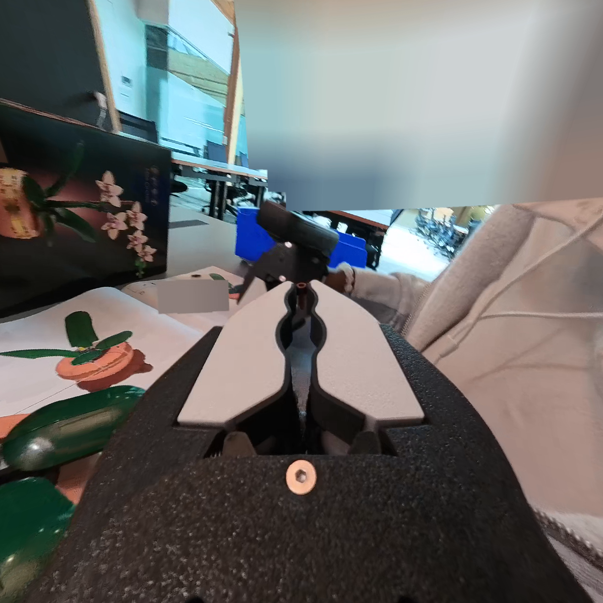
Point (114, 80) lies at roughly 402 cm from the camera.
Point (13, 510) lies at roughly 12 cm from the camera.
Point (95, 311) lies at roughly 30 cm from the camera.
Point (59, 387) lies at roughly 21 cm from the camera.
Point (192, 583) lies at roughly 4 cm from the camera.
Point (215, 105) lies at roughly 479 cm from the camera.
